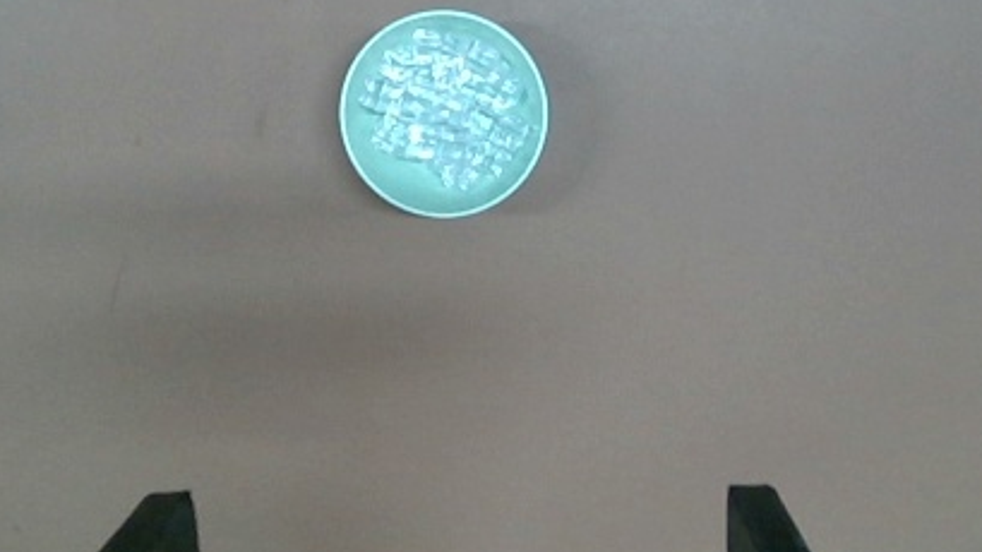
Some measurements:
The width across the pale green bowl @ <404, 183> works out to 0.138 m.
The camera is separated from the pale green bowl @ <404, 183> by 0.633 m.
